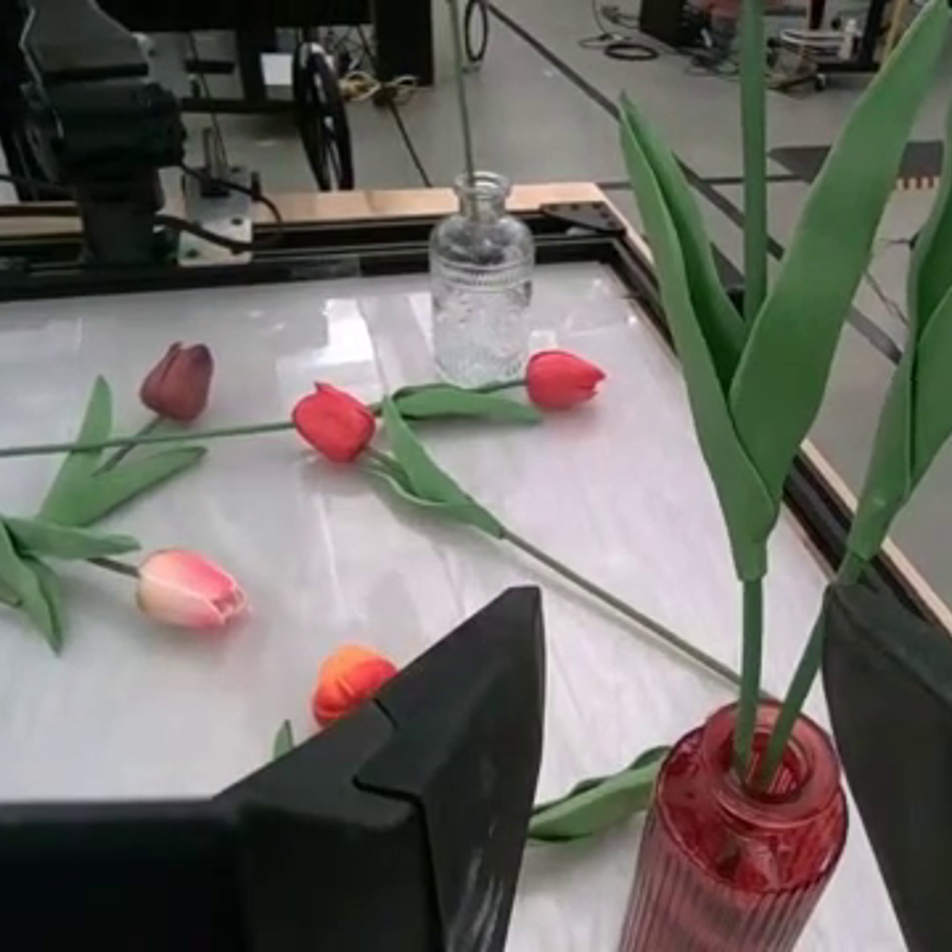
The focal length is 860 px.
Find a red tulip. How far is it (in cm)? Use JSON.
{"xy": [331, 419], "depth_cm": 47.6}
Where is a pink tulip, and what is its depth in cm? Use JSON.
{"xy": [189, 593], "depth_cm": 37.2}
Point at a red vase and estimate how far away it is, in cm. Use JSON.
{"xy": [741, 847], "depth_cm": 20.2}
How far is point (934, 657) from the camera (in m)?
0.082
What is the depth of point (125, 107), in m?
0.540
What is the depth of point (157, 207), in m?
0.606
